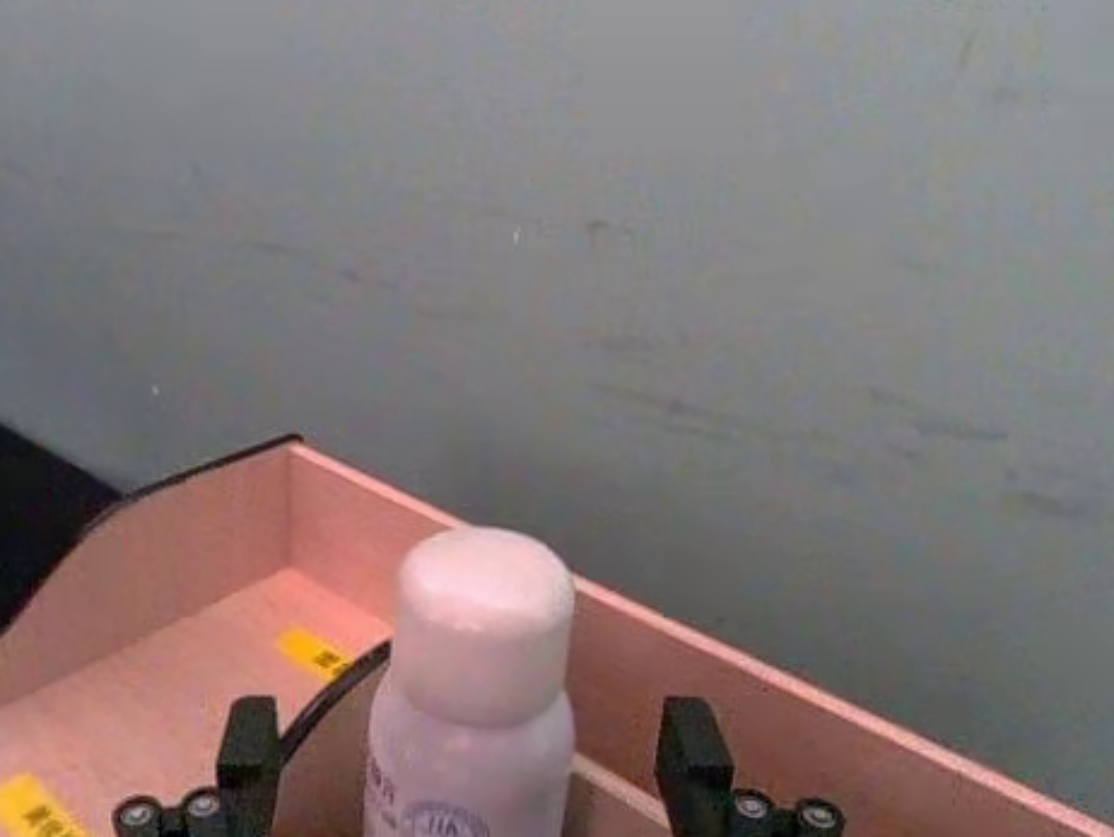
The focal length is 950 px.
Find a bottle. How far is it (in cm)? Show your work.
Pixel: (471, 732)
Edge pixels: (369, 725), (571, 730)
Apparent span = √((571 − 369)² + (730 − 725)²) = 202 px
Real span ≈ 4.1 cm
Distance from the camera = focal length × real span ÷ apparent span = 950 × 4.1 ÷ 202 = 19.3 cm
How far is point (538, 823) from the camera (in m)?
0.193
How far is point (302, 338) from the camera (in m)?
0.461
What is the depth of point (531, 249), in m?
0.365
